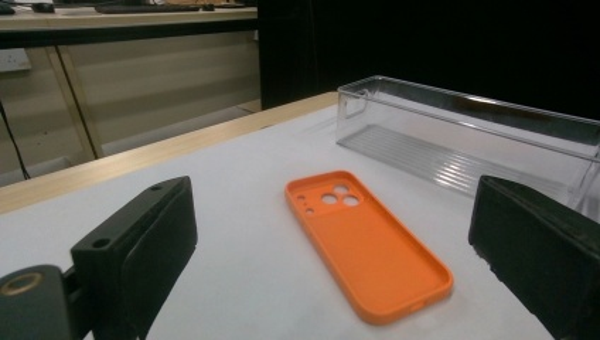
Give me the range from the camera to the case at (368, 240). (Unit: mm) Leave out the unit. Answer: 249
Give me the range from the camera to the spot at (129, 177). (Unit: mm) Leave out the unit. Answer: 321
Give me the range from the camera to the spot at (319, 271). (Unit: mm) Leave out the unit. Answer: 224
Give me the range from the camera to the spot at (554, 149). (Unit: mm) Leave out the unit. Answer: 247
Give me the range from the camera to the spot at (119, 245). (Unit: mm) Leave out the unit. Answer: 59
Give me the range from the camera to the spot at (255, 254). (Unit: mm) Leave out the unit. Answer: 236
